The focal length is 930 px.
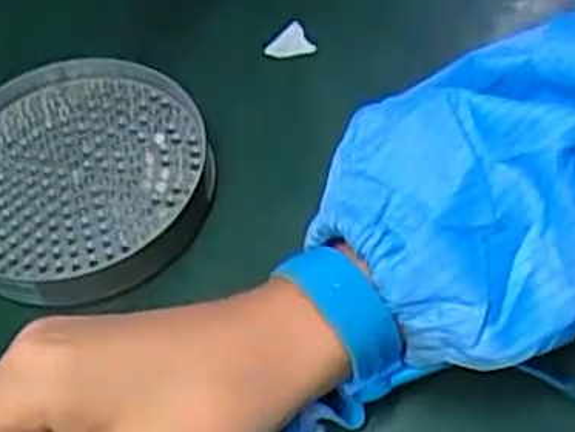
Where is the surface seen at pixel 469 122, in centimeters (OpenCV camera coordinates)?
(6.2, -3.2, 31.6)

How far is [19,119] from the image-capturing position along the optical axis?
419 millimetres

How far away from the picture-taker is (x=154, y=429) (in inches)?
10.73

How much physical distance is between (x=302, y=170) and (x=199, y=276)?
65 mm

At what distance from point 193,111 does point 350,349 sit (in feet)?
0.498

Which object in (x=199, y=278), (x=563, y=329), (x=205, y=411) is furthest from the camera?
(x=199, y=278)

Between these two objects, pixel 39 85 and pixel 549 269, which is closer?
pixel 549 269

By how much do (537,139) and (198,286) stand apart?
0.155 metres

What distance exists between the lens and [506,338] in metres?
0.297

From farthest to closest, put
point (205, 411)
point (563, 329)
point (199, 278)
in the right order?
point (199, 278) > point (563, 329) > point (205, 411)

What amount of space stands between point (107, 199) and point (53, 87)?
0.232 feet

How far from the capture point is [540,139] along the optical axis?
0.987ft

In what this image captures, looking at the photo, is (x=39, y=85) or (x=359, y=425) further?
(x=39, y=85)

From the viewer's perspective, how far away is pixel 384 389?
32.4 centimetres

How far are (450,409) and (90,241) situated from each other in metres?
0.157

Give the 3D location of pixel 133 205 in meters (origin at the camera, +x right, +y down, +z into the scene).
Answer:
(-0.063, -0.004, 0.384)

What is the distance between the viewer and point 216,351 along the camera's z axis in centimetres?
28.5

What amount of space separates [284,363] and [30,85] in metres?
0.208

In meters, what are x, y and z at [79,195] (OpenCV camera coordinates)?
(-0.087, -0.009, 0.390)

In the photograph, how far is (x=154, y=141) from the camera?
405mm

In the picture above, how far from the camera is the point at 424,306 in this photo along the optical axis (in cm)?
29.4

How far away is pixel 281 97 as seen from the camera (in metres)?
0.474
